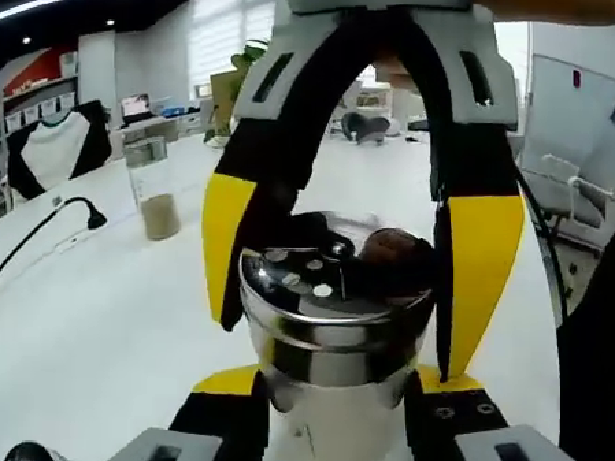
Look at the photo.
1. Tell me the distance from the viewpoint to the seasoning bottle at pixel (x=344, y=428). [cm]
8.2 cm.
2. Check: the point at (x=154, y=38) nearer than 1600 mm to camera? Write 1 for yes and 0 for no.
0
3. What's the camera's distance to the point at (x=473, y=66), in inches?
2.8 in.
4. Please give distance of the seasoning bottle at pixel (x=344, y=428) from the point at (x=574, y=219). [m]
1.628 m.
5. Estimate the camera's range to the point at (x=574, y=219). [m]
0.999 m.
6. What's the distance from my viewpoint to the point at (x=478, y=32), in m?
0.071 m.
